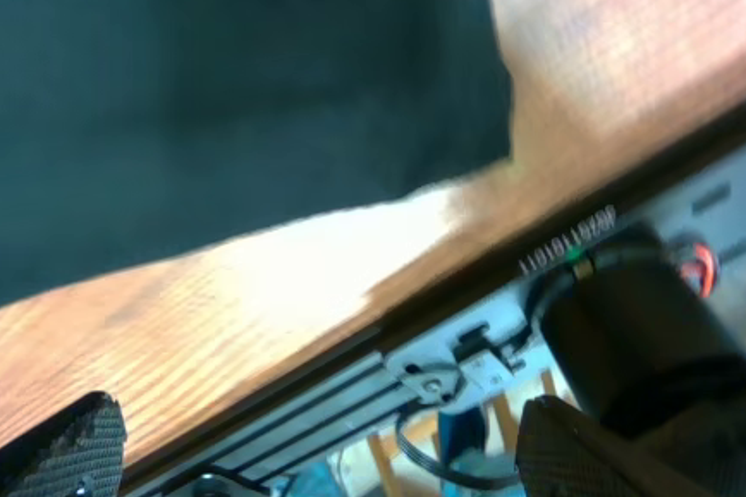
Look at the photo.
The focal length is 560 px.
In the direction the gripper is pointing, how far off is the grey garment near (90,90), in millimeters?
126

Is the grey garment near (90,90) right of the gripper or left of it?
left

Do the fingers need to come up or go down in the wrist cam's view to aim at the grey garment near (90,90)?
up

